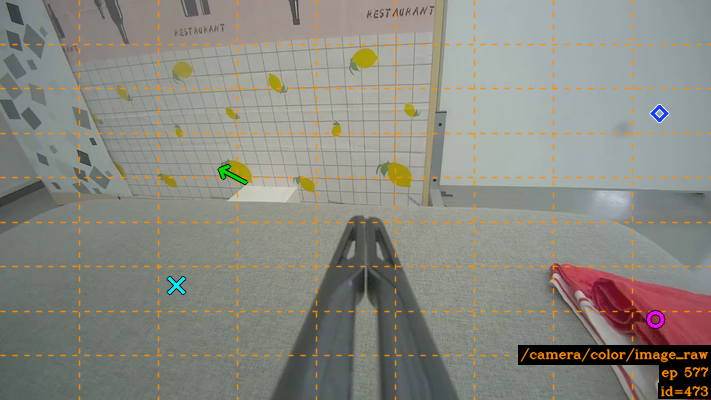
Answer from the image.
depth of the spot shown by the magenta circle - 19.1 cm.
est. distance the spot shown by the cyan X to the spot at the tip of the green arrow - 84.1 cm.
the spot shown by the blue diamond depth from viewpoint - 84.0 cm.
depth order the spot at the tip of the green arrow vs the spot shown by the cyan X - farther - The spot at the tip of the green arrow.
